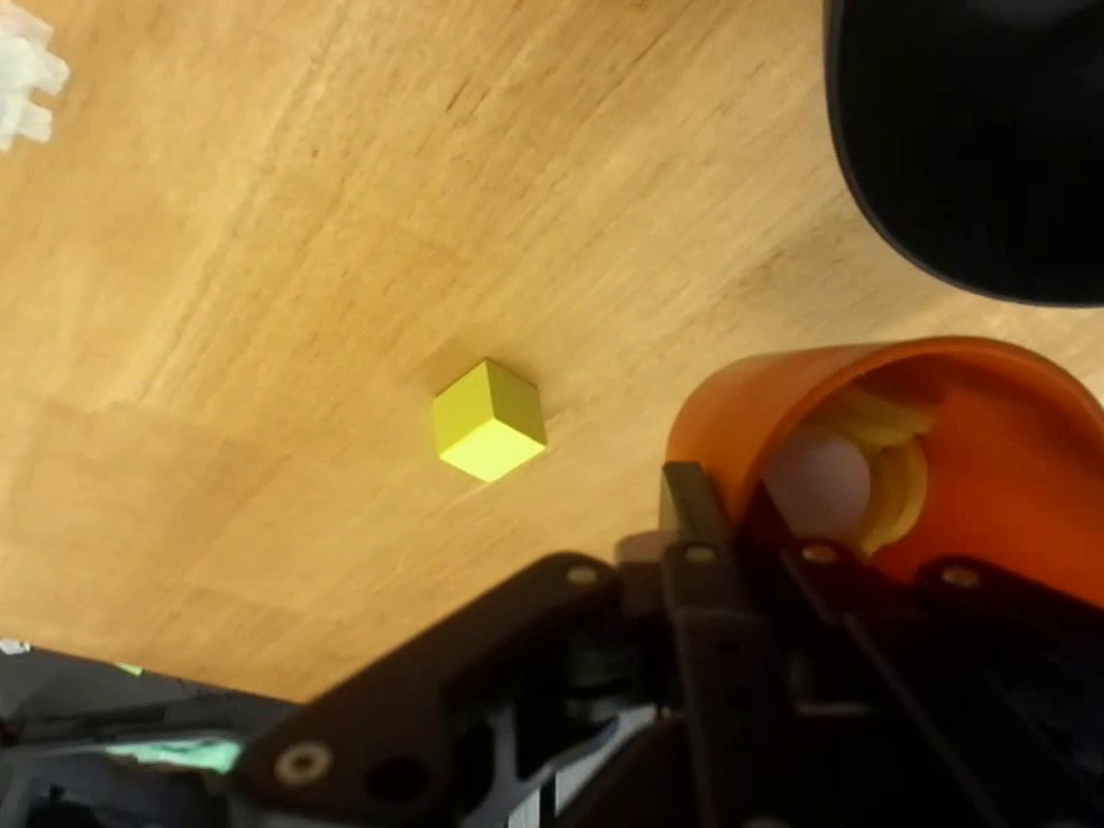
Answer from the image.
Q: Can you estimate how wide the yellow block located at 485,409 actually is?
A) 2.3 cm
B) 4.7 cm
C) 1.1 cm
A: B
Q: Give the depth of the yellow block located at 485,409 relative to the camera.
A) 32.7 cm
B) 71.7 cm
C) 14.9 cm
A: A
